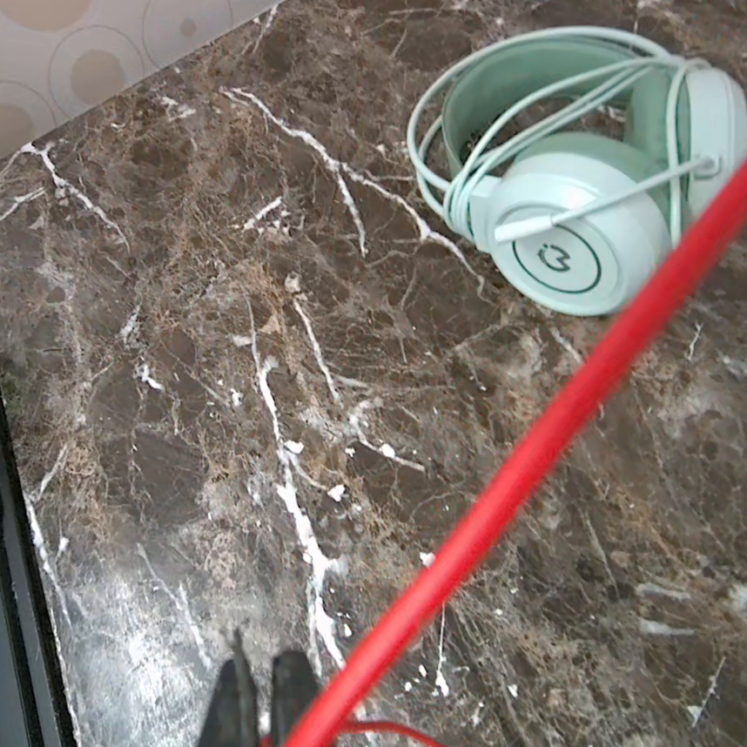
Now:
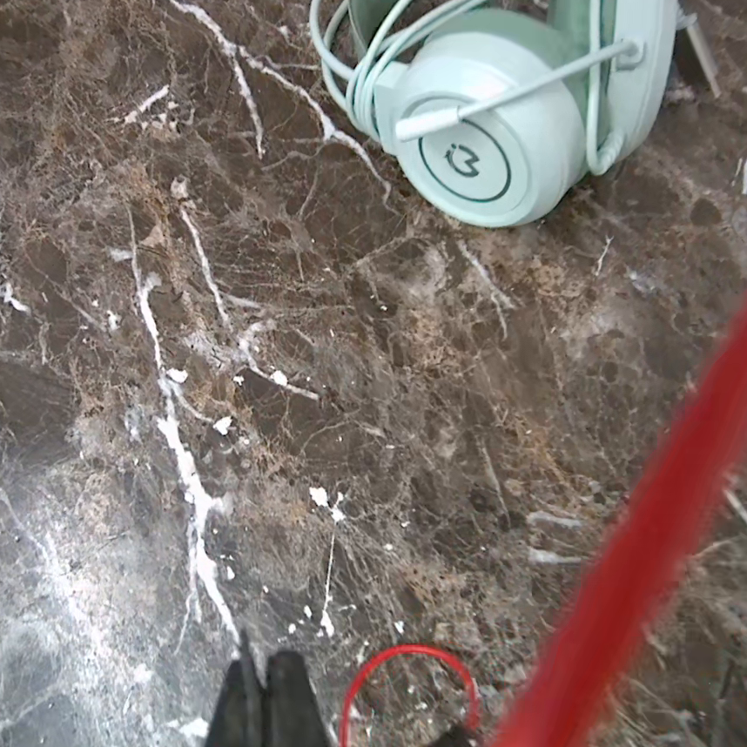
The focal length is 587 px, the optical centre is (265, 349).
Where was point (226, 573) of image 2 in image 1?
[344, 630]
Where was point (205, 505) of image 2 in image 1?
[322, 565]
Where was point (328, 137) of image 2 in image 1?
[425, 237]
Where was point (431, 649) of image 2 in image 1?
[546, 713]
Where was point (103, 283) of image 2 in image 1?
[227, 365]
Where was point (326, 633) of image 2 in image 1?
[441, 692]
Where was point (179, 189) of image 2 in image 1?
[292, 284]
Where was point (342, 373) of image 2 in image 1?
[446, 447]
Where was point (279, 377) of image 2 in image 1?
[387, 450]
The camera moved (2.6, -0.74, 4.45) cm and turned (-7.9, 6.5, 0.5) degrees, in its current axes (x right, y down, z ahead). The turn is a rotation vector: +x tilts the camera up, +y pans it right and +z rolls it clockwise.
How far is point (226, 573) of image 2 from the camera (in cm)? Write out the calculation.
Match in image 1: (344, 630)
Lens distortion: small, but non-square pixels can throw off triangulation
Estimated depth ≈ 29.4 cm
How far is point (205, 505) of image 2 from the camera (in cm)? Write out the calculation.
Match in image 1: (322, 565)
Lens distortion: small, but non-square pixels can throw off triangulation
Estimated depth ≈ 30.6 cm
